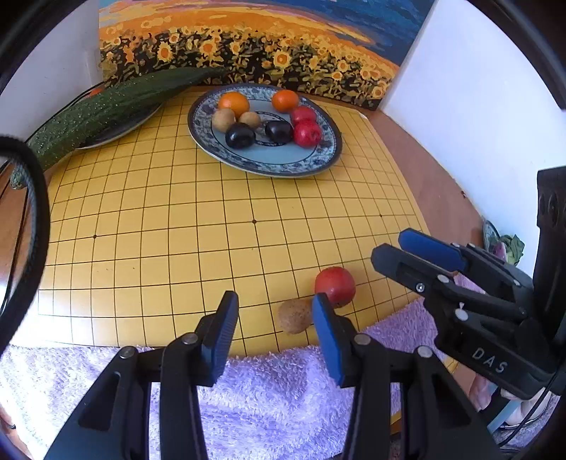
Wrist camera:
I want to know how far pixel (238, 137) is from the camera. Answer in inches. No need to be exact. 7 inches
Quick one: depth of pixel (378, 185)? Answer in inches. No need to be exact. 9 inches
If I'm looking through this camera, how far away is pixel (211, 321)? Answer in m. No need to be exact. 0.09 meters
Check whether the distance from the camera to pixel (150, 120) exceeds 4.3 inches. yes
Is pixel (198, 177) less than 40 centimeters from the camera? yes
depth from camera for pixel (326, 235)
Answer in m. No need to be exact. 0.19 meters
